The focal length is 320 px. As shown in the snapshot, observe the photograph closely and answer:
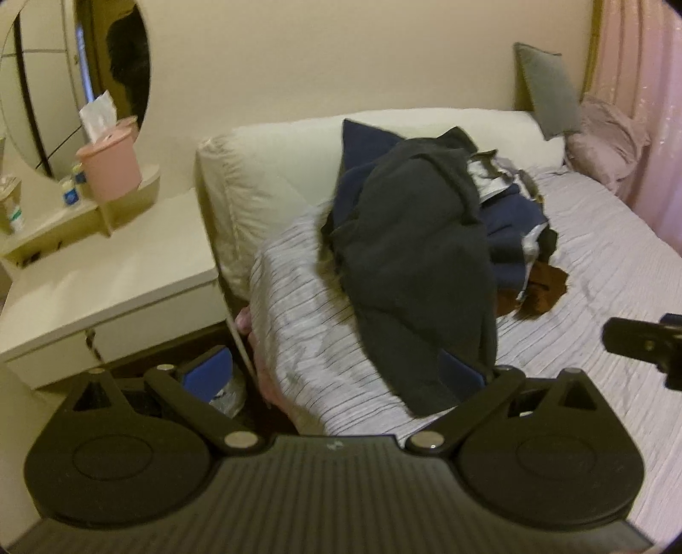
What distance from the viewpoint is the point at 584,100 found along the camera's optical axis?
104.6 cm

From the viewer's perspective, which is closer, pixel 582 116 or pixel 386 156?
pixel 386 156

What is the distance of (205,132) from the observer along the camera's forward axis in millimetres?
591

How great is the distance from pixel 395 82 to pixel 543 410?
85.4 centimetres

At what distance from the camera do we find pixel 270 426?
2.995 ft

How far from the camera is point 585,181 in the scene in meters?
1.049

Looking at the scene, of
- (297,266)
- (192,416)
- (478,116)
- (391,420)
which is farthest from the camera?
(478,116)

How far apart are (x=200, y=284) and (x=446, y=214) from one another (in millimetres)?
429

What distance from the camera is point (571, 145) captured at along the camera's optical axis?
1022 mm

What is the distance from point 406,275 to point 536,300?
27.4 cm

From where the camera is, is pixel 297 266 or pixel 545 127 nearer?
pixel 297 266

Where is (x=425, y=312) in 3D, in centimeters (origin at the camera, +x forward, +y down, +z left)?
(44.6, 3.8, -12.1)

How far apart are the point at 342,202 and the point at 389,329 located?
9.48 inches

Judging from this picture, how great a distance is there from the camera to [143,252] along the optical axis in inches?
21.82

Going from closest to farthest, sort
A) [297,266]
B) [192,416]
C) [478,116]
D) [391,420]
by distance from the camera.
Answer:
1. [192,416]
2. [391,420]
3. [297,266]
4. [478,116]

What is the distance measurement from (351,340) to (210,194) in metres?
0.478

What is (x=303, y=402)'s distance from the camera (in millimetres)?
486

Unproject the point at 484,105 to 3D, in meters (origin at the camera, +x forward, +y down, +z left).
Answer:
(0.889, -0.624, -0.496)

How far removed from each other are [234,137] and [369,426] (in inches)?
23.99

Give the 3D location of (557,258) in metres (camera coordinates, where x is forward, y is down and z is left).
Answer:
(0.694, -0.073, -0.569)

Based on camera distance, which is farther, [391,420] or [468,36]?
[468,36]

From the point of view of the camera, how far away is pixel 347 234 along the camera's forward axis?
1.649 feet

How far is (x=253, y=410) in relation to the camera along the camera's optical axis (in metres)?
0.940
